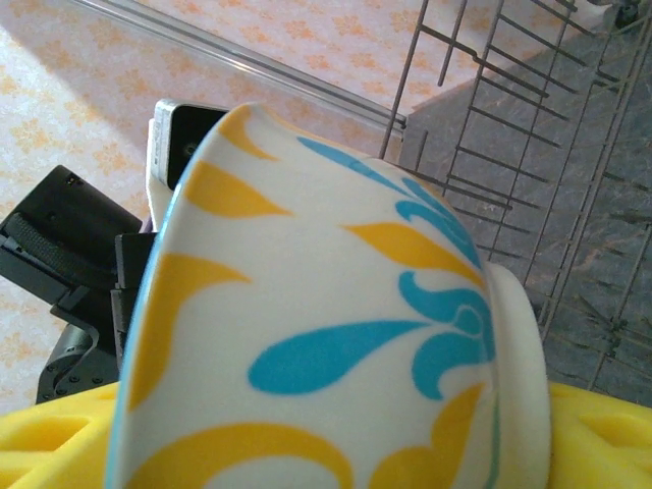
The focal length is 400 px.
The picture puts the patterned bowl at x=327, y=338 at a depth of 2.0 inches.
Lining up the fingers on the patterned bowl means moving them 0.0 inches left and 1.5 inches up.
